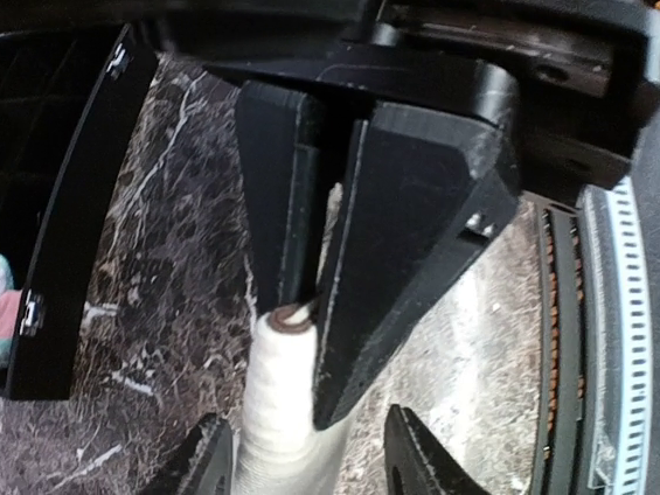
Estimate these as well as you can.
the black case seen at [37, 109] lateral position vs fingertips (m; use signs: + is right): -0.258
axial distance tip to the black case (m): 0.272
